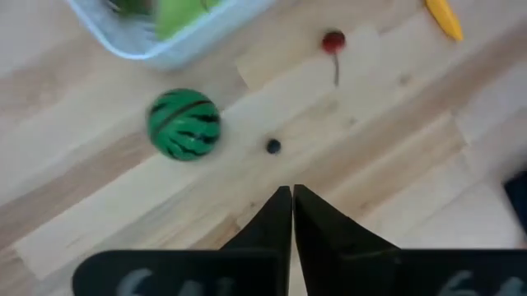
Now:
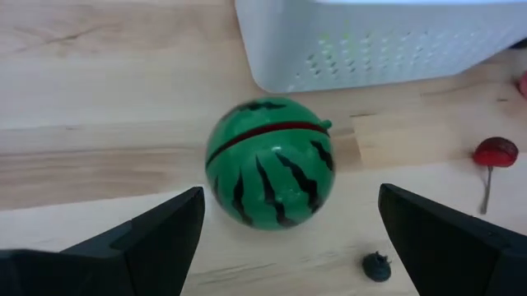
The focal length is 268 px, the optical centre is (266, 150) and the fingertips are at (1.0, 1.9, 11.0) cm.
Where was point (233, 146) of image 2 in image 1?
[158, 132]
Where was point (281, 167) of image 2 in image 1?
[181, 136]
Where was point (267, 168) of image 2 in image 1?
[175, 139]
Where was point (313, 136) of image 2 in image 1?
[191, 111]
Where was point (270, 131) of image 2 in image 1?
[168, 121]
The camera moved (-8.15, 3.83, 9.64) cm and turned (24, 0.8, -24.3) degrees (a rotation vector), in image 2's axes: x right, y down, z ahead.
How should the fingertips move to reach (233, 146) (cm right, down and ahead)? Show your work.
Match in image 1: (158, 132)
Lens distortion: small
With the camera's turn undone = (158, 132) rotated by (-24, -0.8, 24.3) degrees = (144, 198)
Disparity in x = 144 - 233 = -89 px
Pixels from centre = 144 - 266 = -122 px
Depth = (focal length * move right - pixels from centre * move ahead) / disparity = (268 * (-8.15) - (-122) * 9.64) / (-89) = (-2184.2 - (-1176.08)) / (-89) = -1008.12 / (-89) = 11.3 cm
Right of the camera = (x - centre x) * depth / focal length = (233 - 266) * 11.3 / 268 = -1.4 cm
Down from the camera = (y - centre y) * depth / focal length = (146 - 150) * 11.3 / 268 = -0.2 cm
From the fingertips = (right, down, depth) - fingertips = (-1.4, -0.2, 11.3) - (1.0, 1.9, 11.0) = (-2.4, -2.1, 0.3) cm
Would the fingertips close on that exact spot? no
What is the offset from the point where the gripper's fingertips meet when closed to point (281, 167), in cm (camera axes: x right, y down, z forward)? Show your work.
Match in image 1: (181, 136)
Lens distortion: small
With the camera's turn undone = (181, 136) rotated by (-24, -0.8, 24.3) degrees = (163, 212)
Disparity in x = 163 - 281 = -118 px
Pixels from centre = 163 - 266 = -103 px
Depth = (focal length * move right - pixels from centre * move ahead) / disparity = (268 * (-8.15) - (-103) * 9.64) / (-118) = (-2184.2 - (-992.92)) / (-118) = -1191.28 / (-118) = 10.1 cm
Right of the camera = (x - centre x) * depth / focal length = (281 - 266) * 10.1 / 268 = 0.6 cm
Down from the camera = (y - centre y) * depth / focal length = (167 - 150) * 10.1 / 268 = 0.6 cm
From the fingertips = (right, down, depth) - fingertips = (0.6, 0.6, 10.1) - (1.0, 1.9, 11.0) = (-0.4, -1.3, -0.9) cm
Would the fingertips close on that exact spot? maybe
